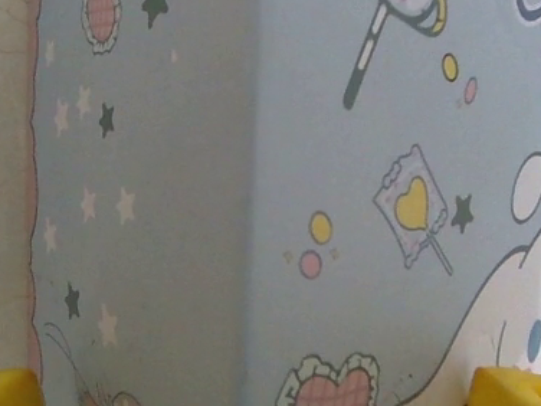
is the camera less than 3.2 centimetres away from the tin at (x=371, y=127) no
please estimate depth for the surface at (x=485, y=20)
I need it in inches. 3.2
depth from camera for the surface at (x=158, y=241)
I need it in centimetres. 7.3
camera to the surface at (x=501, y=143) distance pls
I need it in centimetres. 8.8
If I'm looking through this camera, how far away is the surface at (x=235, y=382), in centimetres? 6.3
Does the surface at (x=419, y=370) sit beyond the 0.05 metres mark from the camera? yes
